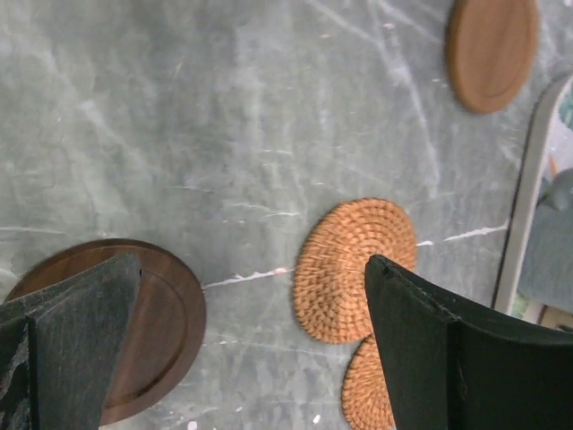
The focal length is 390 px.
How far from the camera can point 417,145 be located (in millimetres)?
253

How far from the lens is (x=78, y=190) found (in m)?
0.152

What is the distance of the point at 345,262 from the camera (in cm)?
23.6

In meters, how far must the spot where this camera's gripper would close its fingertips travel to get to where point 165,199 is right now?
0.054

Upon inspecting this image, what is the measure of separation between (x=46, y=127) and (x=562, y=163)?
15.58 inches

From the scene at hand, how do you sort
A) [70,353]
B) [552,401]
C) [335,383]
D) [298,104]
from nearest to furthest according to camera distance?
[552,401] < [70,353] < [298,104] < [335,383]

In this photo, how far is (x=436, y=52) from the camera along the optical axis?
0.791 feet

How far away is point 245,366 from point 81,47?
0.586 feet

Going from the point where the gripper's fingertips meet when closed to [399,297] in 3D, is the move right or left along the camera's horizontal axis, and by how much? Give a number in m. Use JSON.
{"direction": "right", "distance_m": 0.046}

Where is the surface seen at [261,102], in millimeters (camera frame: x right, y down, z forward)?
(-12, -54, 186)

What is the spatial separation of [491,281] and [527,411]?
1.058 feet

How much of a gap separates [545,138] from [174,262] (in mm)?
297

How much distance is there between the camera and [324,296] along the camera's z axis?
23.5 centimetres

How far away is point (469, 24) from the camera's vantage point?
241 mm

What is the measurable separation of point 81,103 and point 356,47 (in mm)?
140

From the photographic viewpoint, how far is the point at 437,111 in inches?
10.06

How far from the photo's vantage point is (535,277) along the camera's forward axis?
33.1 centimetres

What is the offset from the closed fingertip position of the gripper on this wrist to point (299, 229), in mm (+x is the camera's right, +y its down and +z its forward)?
(20, -10, 69)

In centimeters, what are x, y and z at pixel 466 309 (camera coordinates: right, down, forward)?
(4.1, 2.2, 9.1)

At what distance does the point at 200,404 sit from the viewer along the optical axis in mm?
212

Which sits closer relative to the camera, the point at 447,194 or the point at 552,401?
the point at 552,401

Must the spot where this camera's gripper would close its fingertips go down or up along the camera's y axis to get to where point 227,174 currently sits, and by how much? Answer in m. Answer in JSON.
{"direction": "up", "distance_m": 0.038}

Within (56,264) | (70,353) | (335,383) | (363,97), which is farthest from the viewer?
(335,383)

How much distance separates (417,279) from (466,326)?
36 millimetres

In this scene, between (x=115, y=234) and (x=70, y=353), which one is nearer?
(x=70, y=353)

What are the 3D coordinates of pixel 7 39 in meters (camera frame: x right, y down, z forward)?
(-0.096, -0.060, 0.127)

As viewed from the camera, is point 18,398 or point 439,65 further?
point 439,65
